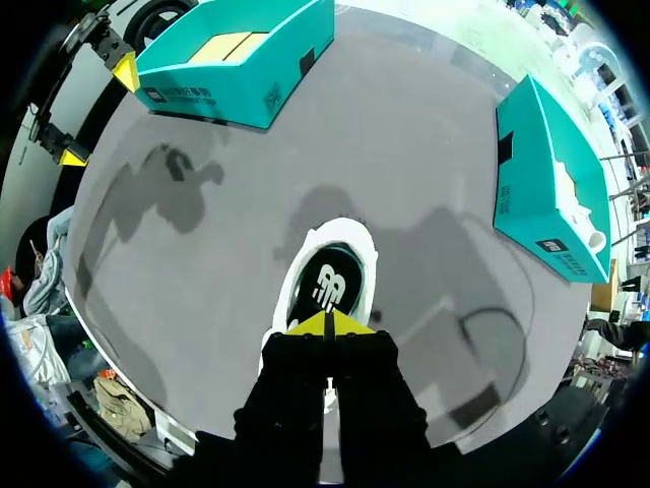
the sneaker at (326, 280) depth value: 8.0 in
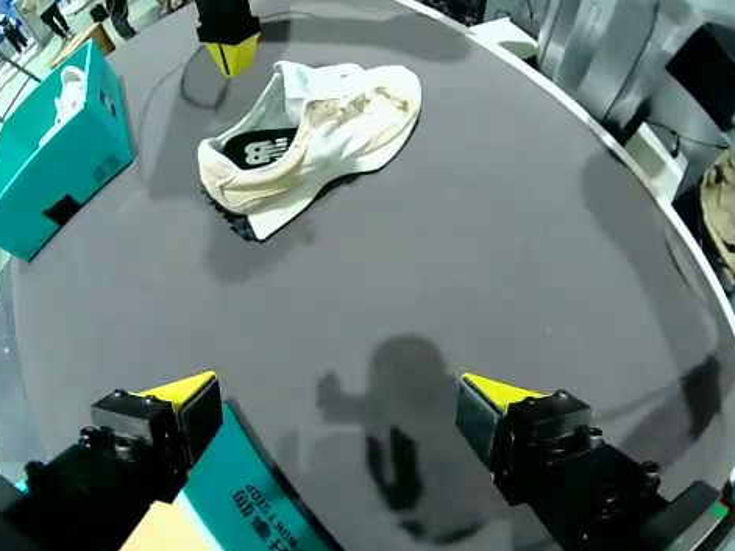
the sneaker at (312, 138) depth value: 11.2 in
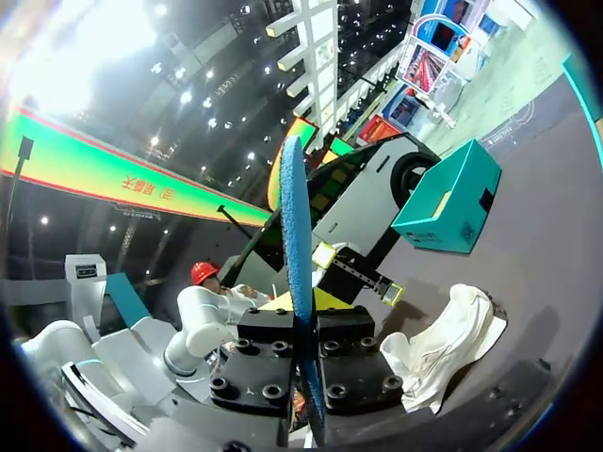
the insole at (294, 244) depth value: 3.2 in
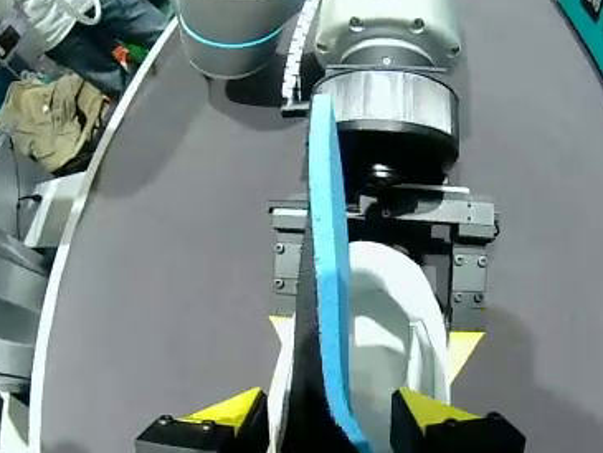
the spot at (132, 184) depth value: 14.4 in
